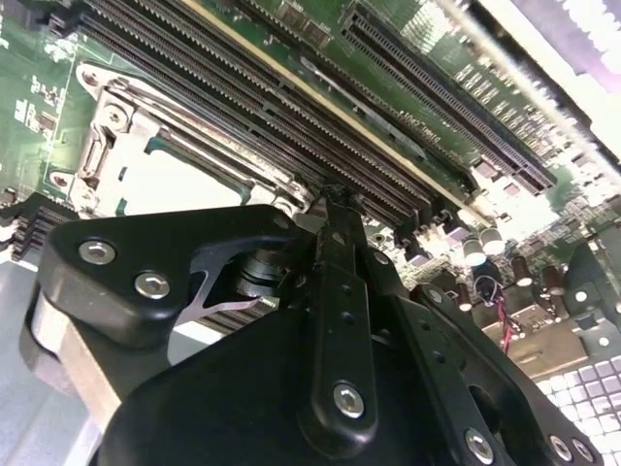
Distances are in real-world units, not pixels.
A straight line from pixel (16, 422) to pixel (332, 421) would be 0.173 m long.
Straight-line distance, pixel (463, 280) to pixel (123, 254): 0.153 m.
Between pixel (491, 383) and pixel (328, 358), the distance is 0.049 m.
